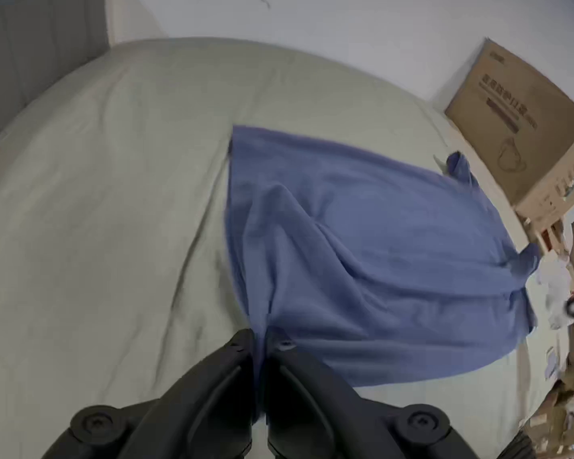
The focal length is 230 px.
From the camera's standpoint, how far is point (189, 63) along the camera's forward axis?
0.440 m

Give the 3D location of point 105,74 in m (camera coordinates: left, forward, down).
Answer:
(0.440, 0.360, -0.404)

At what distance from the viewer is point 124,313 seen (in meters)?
0.139

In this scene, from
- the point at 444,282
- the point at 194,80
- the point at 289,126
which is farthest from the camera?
the point at 194,80

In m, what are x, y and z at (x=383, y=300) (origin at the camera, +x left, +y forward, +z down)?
(-0.097, 0.207, 0.069)

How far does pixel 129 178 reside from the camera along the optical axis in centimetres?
20.8

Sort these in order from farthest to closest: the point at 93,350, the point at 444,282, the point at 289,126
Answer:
the point at 289,126
the point at 444,282
the point at 93,350

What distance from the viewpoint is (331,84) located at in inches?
20.80

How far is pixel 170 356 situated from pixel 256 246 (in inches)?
4.55

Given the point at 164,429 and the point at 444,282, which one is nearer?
the point at 164,429

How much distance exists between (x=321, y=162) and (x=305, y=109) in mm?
162

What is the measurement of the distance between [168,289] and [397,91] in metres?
0.998

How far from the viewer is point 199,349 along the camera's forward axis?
0.144m

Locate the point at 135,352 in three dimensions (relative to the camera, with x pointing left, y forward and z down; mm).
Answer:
(110, 127, 92)

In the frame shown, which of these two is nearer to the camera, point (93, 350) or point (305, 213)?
point (93, 350)

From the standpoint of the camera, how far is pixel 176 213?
0.201 meters

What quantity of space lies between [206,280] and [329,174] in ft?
0.645

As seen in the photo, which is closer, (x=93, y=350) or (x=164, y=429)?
(x=164, y=429)

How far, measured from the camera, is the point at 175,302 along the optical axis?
0.158 meters

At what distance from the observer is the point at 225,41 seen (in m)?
0.637

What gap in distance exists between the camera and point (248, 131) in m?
0.296

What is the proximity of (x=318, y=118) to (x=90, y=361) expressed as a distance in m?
0.453

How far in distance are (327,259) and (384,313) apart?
78mm
